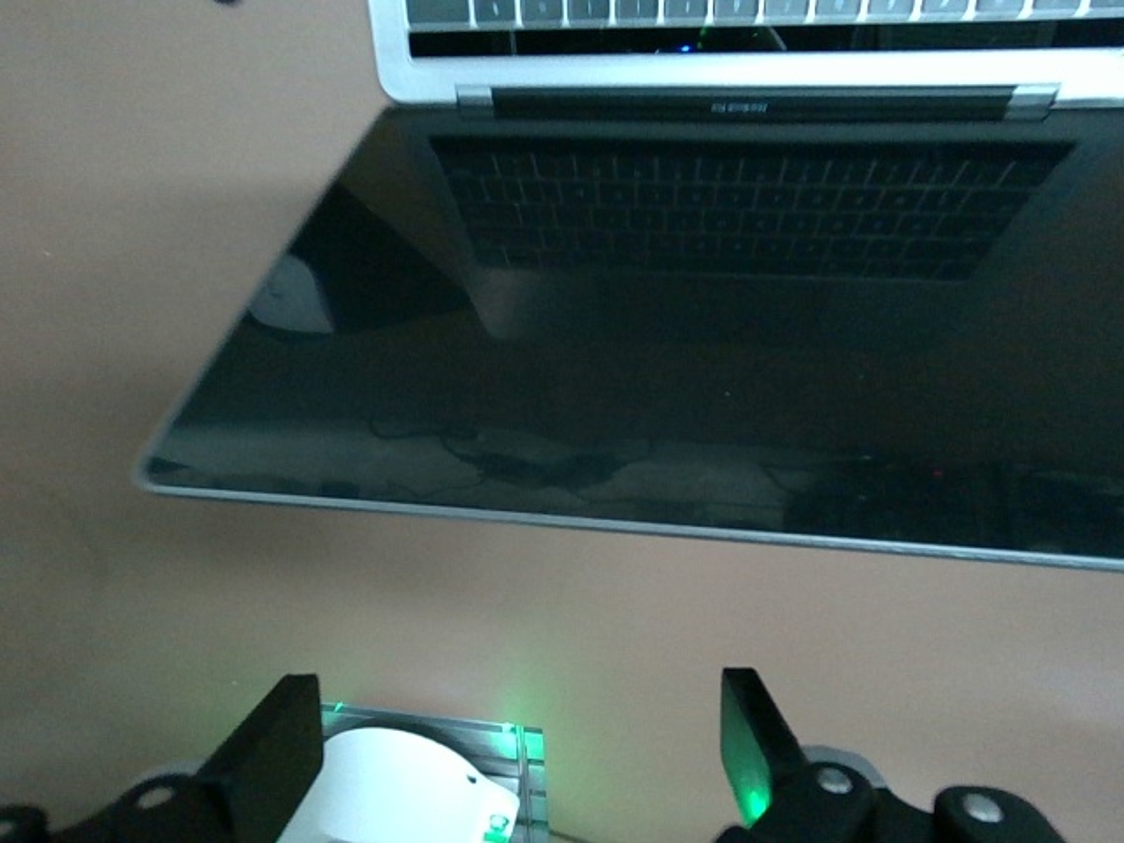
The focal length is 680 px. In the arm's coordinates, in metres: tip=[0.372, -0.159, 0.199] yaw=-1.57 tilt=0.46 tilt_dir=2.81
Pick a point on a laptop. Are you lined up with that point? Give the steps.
Laptop: at (610, 285)
Spot straight below the gripper: (609, 349)
Error right in the image ≈ 0.011 m
Error up in the image ≈ 0.072 m
Image right, in the arm's axes = (cos(yaw), sin(yaw)) = (cos(-1.57), sin(-1.57)) = (0.001, -1.000)
Image up, in the arm's axes = (-sin(yaw), cos(yaw)) = (1.000, 0.001)
Move = error right * image right + error up * image up = 0.011 * (0.001, -1.000) + 0.072 * (1.000, 0.001) = (0.072, -0.011) m
New position = tip + move = (0.372, -0.159) + (0.072, -0.011) = (0.444, -0.170) m
Length of the move = sqrt(0.072^2 + (-0.011)^2) = 0.073 m
Lined up (within 0.02 m)? 0.073 >= 0.02, so no
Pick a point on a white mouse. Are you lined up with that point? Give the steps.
White mouse: at (389, 785)
Spot straight below the gripper: (609, 349)
Error right in the image ≈ -0.148 m
Error up in the image ≈ -0.319 m
Image right, in the arm's axes = (cos(yaw), sin(yaw)) = (cos(-1.57), sin(-1.57)) = (0.001, -1.000)
Image up, in the arm's axes = (-sin(yaw), cos(yaw)) = (1.000, 0.001)
Move = error right * image right + error up * image up = -0.148 * (0.001, -1.000) + (-0.319) * (1.000, 0.001) = (-0.319, 0.148) m
New position = tip + move = (0.372, -0.159) + (-0.319, 0.148) = (0.053, -0.011) m
Length of the move = sqrt((-0.319)^2 + 0.148^2) = 0.352 m
Lined up (within 0.02 m)? 0.352 >= 0.02, so no
